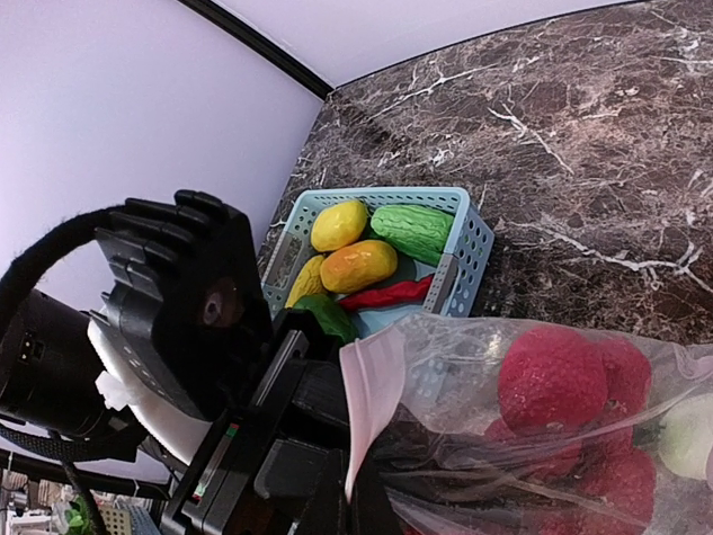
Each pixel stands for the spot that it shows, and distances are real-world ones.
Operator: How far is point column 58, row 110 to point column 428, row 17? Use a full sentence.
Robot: Between point column 58, row 110 and point column 428, row 17, the distance is 26.8 in.
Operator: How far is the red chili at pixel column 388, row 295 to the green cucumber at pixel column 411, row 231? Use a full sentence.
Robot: Between the red chili at pixel column 388, row 295 and the green cucumber at pixel column 411, row 231, the distance is 3.5 in.
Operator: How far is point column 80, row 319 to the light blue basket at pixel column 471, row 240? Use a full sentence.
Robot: Between point column 80, row 319 and the light blue basket at pixel column 471, row 240, the distance is 12.1 in.
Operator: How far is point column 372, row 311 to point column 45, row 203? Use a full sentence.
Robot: Between point column 372, row 311 and point column 45, row 203, the distance is 23.5 in.
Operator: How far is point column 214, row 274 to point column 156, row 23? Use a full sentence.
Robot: Between point column 214, row 274 and point column 156, row 23, the distance is 32.7 in.
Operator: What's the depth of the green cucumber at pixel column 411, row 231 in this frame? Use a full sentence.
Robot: The range from the camera to the green cucumber at pixel column 411, row 231 is 15.3 in.
